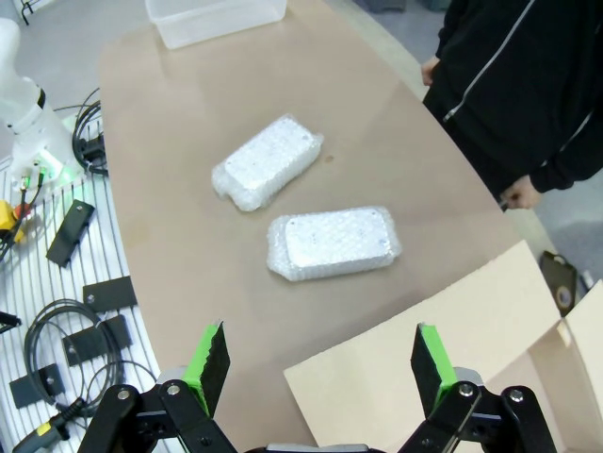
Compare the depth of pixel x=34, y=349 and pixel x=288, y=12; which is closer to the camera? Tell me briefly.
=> Pixel x=34, y=349.
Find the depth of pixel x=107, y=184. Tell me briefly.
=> It's about 68.6 cm away.
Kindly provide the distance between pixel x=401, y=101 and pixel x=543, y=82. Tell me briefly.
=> ~28.2 cm
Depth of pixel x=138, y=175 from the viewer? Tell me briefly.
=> Close to 52.9 cm.
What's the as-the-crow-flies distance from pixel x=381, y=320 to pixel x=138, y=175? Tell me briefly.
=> They're about 45.0 cm apart.
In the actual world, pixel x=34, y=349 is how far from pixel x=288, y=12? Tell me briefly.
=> Roughly 95.8 cm.
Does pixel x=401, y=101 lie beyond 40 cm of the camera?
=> yes
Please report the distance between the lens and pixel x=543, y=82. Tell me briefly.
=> The camera is 45.3 cm from pixel x=543, y=82.
